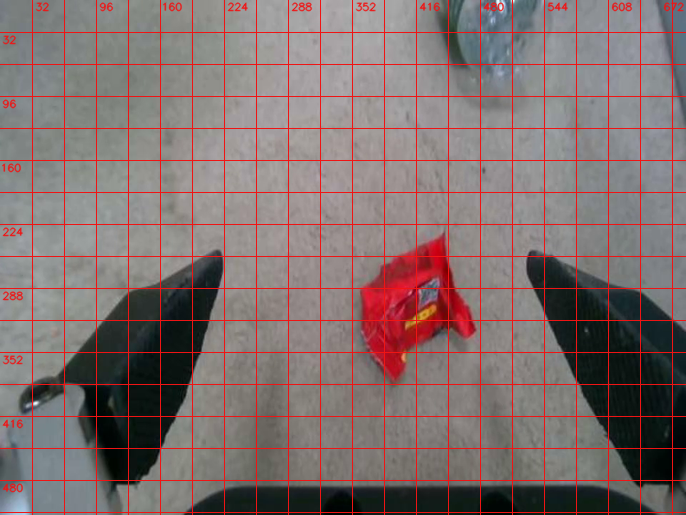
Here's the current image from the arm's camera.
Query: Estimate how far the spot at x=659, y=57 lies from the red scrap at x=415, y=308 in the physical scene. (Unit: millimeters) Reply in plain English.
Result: About 371mm apart.
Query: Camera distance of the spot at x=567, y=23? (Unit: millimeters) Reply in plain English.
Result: Roughly 335mm.
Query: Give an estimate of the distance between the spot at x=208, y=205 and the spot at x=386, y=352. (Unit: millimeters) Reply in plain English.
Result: 117mm
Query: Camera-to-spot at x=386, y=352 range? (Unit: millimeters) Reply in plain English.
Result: Depth: 181mm.
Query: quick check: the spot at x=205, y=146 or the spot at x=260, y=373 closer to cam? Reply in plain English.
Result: The spot at x=260, y=373 sits closer.
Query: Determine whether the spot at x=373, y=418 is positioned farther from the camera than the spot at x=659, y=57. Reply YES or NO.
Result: NO
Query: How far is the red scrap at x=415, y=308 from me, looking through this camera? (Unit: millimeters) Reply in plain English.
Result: Roughly 185mm from the viewpoint.
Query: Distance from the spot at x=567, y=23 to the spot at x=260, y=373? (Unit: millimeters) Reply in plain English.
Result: Close to 373mm.
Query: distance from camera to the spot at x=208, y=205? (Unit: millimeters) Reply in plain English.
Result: Close to 198mm.
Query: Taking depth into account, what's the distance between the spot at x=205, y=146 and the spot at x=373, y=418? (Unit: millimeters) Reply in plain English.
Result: About 153mm, straight-line.
